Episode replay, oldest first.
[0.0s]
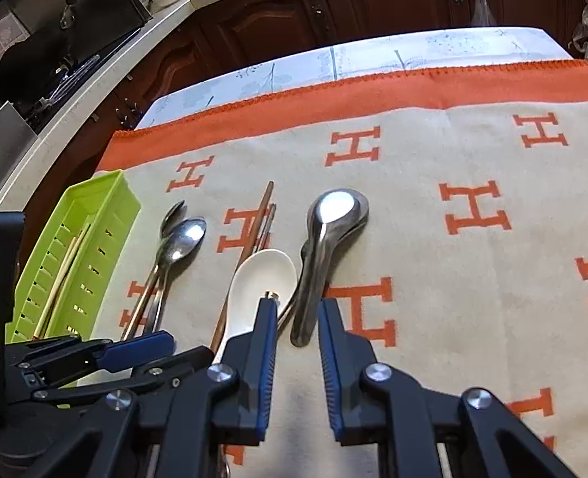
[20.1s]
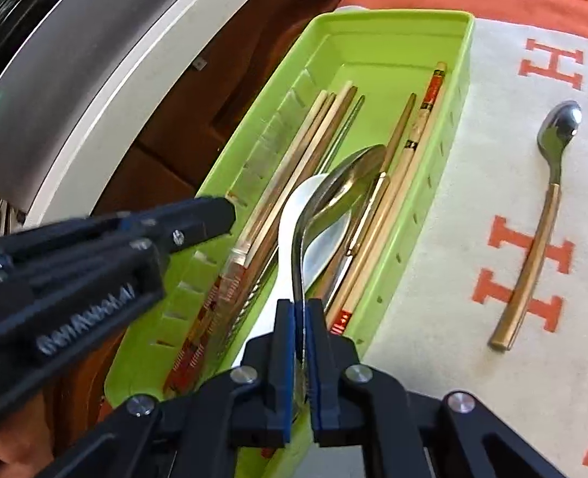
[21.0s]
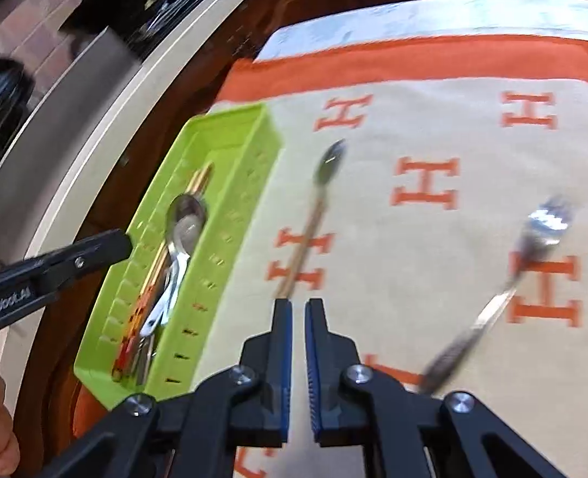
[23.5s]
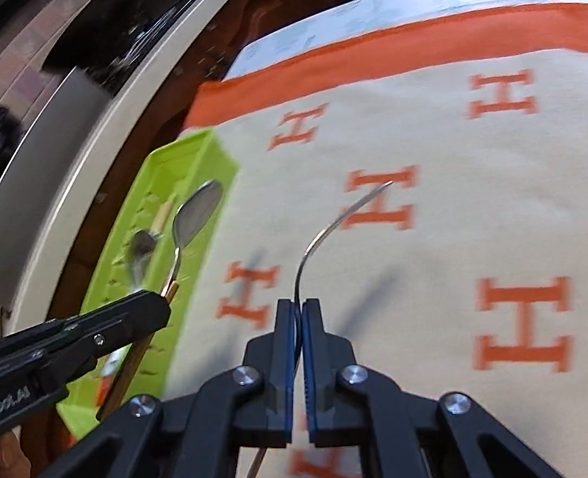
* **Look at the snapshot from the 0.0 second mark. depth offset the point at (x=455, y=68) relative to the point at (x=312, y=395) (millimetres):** 128
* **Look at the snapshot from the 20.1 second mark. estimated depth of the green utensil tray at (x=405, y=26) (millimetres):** 177
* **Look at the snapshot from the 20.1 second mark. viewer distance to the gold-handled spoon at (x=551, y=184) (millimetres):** 132
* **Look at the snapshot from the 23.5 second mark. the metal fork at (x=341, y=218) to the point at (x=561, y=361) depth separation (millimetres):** 98
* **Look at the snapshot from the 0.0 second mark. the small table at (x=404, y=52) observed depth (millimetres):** 363
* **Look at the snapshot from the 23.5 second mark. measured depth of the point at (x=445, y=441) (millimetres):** 63
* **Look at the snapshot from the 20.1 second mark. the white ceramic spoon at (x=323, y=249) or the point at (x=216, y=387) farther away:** white ceramic spoon at (x=323, y=249)
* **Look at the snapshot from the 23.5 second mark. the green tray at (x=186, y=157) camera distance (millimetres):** 328
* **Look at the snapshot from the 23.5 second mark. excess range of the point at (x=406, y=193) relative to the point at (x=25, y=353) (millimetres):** 110
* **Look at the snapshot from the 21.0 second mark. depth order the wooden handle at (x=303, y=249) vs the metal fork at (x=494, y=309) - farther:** wooden handle
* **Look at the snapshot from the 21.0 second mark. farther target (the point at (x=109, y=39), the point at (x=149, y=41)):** point at (x=149, y=41)
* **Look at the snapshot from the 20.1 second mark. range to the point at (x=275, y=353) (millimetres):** 89
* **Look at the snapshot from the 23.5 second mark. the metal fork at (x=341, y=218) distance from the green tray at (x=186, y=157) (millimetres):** 203
